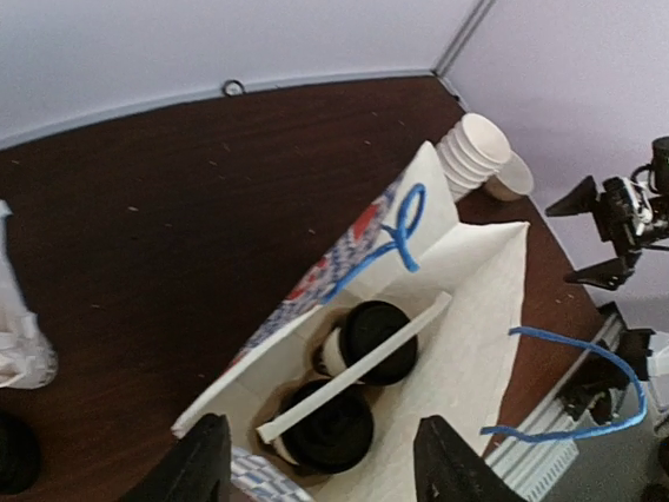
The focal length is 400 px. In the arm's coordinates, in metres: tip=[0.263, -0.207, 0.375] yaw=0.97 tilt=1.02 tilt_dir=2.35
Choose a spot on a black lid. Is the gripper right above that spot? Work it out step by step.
Black lid: at (372, 322)
Where the gripper would land: (225, 447)
Error right in the image: about 0.123 m
Error up in the image: about 0.123 m
Image right, in the arm's axes = (cos(yaw), sin(yaw)) = (cos(0.97), sin(0.97)) = (0.565, 0.825)
Image up, in the arm's axes = (-sin(yaw), cos(yaw)) = (-0.825, 0.565)
Move = error right * image right + error up * image up = 0.123 * (0.565, 0.825) + 0.123 * (-0.825, 0.565) = (-0.032, 0.171) m
Target = tip + move = (0.263, -0.207) + (-0.032, 0.171) = (0.231, -0.036) m
Length of the move = sqrt((-0.032)^2 + 0.171^2) = 0.174 m
Lined up (within 0.02 m)? 0.174 >= 0.02, so no
